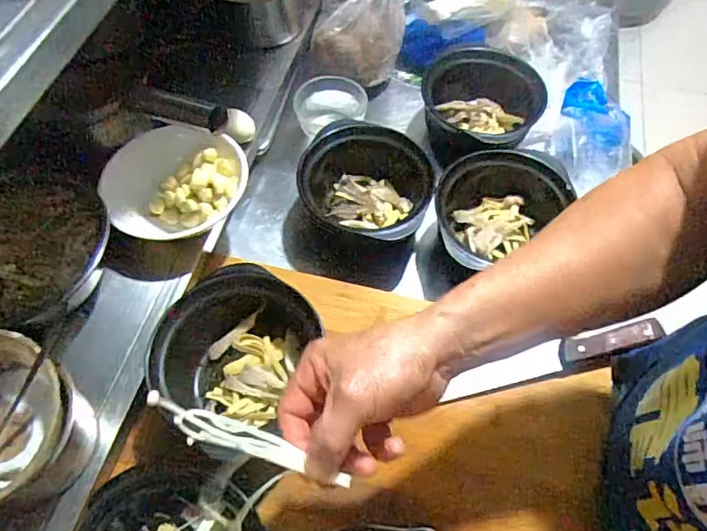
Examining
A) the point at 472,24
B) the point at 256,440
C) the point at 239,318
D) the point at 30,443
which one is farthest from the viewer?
the point at 472,24

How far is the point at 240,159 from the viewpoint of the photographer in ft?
2.120

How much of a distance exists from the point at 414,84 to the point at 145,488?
685 millimetres

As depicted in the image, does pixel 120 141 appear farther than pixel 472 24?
No

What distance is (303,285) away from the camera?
2.072 feet

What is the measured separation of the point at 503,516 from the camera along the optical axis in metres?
0.518

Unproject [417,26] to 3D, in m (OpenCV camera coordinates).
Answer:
(0.097, -0.360, 0.807)

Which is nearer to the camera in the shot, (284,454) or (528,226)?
(284,454)

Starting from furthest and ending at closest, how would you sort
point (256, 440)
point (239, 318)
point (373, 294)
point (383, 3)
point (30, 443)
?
point (383, 3) > point (373, 294) > point (239, 318) > point (30, 443) > point (256, 440)

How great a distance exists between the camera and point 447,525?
0.509 meters

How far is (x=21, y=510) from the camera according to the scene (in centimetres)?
50.1

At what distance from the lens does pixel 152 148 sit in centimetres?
66.9

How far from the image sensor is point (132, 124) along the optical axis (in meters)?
0.645

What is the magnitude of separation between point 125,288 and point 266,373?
19.4cm

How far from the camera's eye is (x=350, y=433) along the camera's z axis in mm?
344

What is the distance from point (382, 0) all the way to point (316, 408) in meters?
0.595

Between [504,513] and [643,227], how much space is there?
0.310 m

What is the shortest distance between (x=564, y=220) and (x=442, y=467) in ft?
0.940

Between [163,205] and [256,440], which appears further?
[163,205]

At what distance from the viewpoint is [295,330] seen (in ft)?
1.883

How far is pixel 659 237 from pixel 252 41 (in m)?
0.628

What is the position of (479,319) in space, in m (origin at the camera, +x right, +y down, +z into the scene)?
(0.087, 0.037, 0.370)

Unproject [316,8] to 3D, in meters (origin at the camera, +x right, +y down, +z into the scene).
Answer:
(-0.060, -0.414, 0.862)
